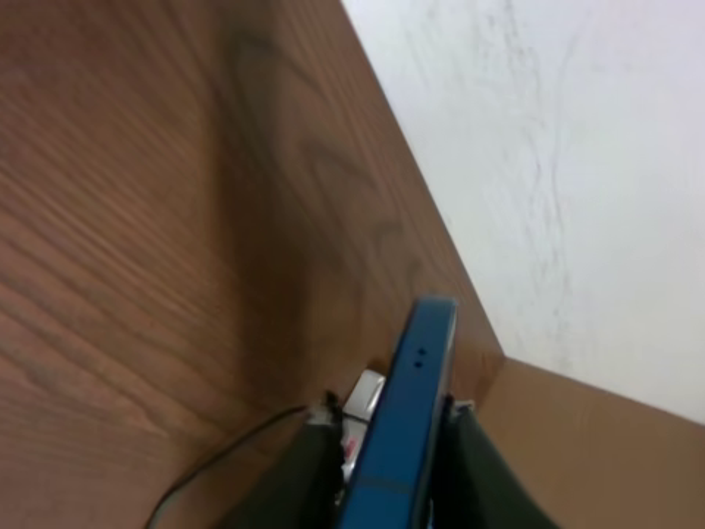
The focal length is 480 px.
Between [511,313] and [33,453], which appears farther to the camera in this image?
[511,313]

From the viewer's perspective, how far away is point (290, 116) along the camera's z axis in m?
0.383

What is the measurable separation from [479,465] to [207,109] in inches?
12.31

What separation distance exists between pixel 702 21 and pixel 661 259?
259 mm

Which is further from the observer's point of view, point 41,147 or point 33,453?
point 33,453

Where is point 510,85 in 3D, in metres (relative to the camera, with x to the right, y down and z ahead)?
(0.128, -0.144, 0.376)

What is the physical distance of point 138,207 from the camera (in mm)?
309

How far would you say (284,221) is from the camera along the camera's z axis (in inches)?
15.95

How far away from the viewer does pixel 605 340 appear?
66.5 centimetres

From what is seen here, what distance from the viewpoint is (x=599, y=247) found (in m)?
0.491

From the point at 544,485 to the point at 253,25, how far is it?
805 mm

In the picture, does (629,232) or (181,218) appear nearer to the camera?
(181,218)

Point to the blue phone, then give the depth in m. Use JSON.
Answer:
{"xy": [411, 385], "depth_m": 0.079}

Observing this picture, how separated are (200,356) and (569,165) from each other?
0.351 metres

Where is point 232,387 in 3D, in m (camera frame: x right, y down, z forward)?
(-0.099, 0.103, 0.408)

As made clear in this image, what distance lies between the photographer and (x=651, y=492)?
0.707 metres

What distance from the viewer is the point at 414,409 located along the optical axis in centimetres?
7.5

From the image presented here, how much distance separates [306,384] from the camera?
0.482 m
